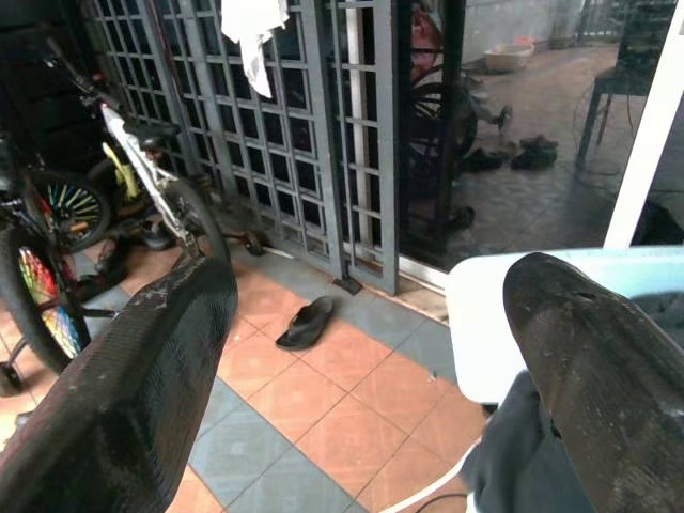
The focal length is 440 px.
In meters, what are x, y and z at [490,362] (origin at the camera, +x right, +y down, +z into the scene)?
(0.159, 0.119, 0.473)

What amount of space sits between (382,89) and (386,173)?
0.21 meters

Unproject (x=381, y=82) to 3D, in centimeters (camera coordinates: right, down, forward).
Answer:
(8.2, -41.1, 101.5)

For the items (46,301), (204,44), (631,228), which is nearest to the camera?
(631,228)

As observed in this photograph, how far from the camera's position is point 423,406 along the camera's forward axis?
1001 mm

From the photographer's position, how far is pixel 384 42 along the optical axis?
3.161 feet

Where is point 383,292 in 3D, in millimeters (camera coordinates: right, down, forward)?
(113, 113, 1318)

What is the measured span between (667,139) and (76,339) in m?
1.47

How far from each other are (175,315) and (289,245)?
143.9cm

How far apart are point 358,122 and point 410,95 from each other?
151 mm

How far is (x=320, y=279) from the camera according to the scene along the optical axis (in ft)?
4.63

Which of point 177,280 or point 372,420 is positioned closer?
point 177,280

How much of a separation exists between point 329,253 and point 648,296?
100.9 centimetres

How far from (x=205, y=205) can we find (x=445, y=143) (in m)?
0.71

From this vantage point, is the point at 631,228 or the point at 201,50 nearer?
the point at 631,228

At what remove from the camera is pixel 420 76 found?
1041mm

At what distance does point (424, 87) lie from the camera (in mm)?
1050

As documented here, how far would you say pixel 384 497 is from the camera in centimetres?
85.5

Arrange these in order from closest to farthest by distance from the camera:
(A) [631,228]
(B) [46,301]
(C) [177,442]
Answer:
(C) [177,442] → (A) [631,228] → (B) [46,301]

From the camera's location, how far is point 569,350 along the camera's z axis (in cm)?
7.5

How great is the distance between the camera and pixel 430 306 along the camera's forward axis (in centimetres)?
125.5

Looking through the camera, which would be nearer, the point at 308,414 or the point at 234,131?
the point at 308,414

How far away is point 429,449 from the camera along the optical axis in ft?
3.02
